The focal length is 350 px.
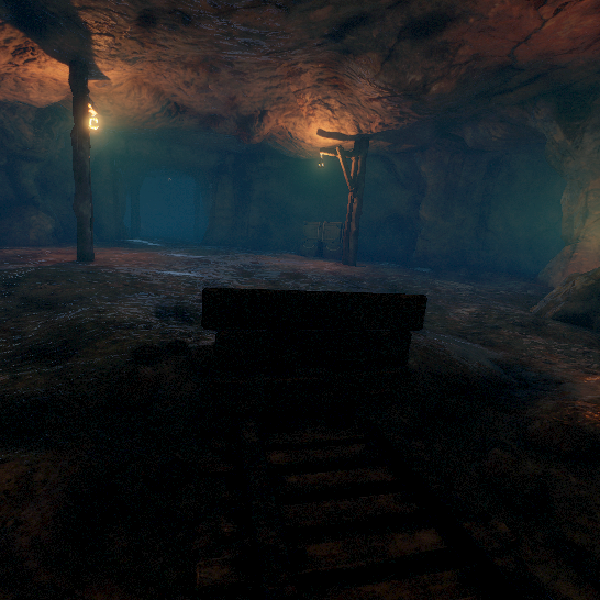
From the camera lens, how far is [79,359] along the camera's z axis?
2506 millimetres

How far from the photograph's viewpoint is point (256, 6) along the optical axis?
5.56 metres

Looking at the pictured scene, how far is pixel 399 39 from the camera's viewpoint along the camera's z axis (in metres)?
6.82

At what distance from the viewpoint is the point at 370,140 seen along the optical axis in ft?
43.9

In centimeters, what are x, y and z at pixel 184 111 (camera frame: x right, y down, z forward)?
(-423, -687, 1266)

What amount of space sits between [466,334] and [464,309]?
1.52m

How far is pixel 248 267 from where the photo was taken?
10.5 metres

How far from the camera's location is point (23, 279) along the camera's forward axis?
5.10 meters

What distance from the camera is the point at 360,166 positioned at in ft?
42.7

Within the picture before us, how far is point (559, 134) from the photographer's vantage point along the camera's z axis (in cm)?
959

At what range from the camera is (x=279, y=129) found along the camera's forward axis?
13378 millimetres

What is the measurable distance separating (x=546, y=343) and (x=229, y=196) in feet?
59.3

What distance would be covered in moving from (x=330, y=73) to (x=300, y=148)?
5.25 m

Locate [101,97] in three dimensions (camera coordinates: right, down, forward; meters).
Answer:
(-6.49, -6.64, 11.31)

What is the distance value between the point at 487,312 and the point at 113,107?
1290 cm

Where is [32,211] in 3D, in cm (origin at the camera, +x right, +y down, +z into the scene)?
(-984, -326, 1267)

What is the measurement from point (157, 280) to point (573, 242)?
10807mm

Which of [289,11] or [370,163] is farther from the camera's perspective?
[370,163]

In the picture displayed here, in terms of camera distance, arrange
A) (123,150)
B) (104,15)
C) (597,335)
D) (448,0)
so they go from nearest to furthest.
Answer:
(597,335) → (448,0) → (104,15) → (123,150)

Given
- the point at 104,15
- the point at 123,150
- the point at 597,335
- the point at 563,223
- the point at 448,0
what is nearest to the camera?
the point at 597,335

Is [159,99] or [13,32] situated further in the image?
[159,99]

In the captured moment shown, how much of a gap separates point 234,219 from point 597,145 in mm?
16019
